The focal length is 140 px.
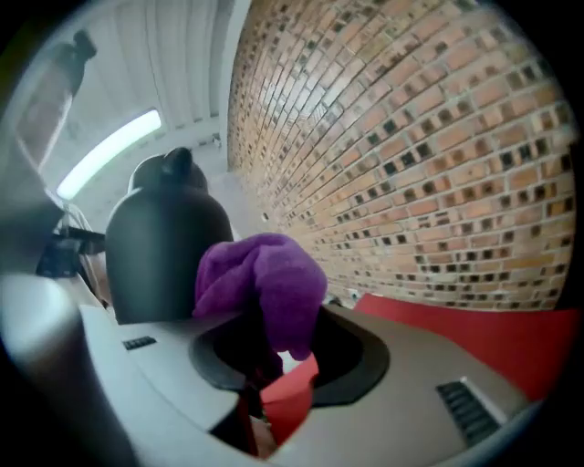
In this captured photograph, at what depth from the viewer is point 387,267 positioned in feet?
2.19

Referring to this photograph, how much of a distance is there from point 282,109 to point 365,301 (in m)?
1.07

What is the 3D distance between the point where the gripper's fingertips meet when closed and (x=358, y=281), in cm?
106.1

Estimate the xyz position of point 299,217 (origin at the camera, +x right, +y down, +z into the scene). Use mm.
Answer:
(76, -119, 1150)

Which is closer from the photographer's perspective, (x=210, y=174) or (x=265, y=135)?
(x=265, y=135)

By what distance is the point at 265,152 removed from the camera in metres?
1.00

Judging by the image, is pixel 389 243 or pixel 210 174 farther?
pixel 210 174

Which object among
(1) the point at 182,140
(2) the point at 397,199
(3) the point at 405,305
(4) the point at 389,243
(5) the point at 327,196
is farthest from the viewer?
(1) the point at 182,140

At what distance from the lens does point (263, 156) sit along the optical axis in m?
1.07

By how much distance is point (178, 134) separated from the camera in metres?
1.26

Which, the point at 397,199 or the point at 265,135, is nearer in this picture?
the point at 397,199

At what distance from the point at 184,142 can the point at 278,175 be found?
5.069 ft

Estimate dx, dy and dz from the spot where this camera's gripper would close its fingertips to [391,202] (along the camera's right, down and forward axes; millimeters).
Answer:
(425, -171, 379)

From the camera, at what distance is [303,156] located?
2.415 ft

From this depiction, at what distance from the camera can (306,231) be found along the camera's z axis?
119.3 cm

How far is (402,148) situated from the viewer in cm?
34.4

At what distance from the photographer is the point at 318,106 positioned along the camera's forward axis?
478mm

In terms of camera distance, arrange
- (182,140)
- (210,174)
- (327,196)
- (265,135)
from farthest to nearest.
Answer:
(210,174), (182,140), (265,135), (327,196)

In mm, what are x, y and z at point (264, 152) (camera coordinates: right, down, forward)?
(-217, -647, 1023)

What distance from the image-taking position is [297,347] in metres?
0.08

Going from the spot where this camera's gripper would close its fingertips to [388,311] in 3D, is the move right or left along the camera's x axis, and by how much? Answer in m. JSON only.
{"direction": "right", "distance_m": 0.360}

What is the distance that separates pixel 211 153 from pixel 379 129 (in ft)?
7.44

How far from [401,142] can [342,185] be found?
1.099 feet

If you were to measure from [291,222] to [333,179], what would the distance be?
2.326 feet

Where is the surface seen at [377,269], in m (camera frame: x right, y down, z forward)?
(0.530, 0.233, 0.742)

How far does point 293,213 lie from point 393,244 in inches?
32.37

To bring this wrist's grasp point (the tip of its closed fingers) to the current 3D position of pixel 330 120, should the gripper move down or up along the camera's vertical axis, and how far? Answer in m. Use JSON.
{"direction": "up", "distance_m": 0.534}
